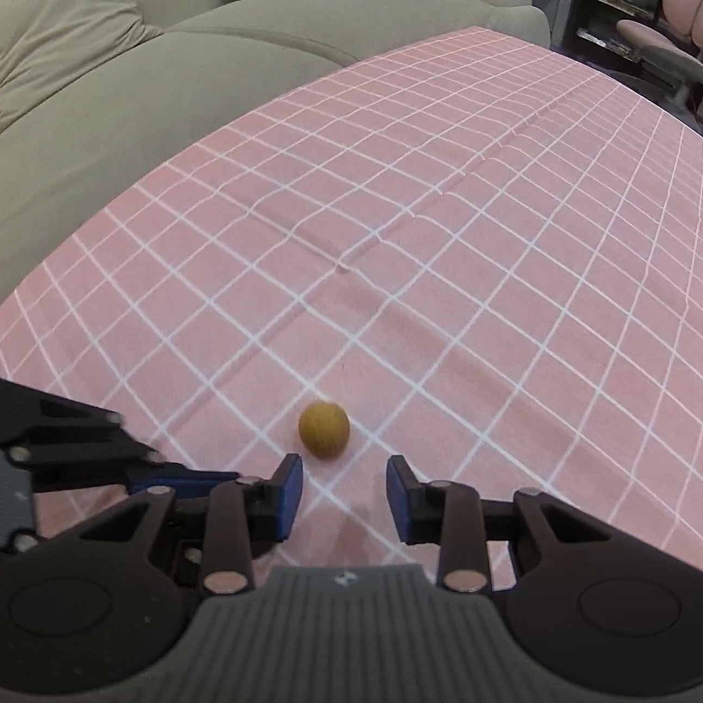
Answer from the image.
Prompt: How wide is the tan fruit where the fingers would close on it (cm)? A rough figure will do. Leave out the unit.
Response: 3

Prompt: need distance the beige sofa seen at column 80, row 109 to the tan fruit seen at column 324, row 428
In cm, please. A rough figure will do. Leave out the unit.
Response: 62

